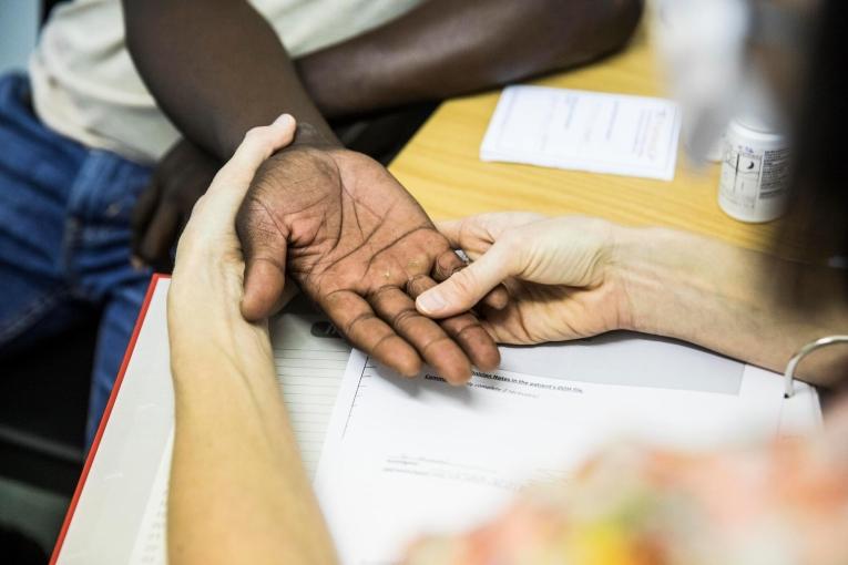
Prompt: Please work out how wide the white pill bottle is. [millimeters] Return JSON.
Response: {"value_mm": 49}

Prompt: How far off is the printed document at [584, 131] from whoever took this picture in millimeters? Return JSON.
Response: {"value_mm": 1062}

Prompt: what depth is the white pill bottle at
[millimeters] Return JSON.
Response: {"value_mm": 928}

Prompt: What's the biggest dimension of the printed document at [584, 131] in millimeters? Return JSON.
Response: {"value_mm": 152}

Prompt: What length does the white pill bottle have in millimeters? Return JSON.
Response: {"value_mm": 77}

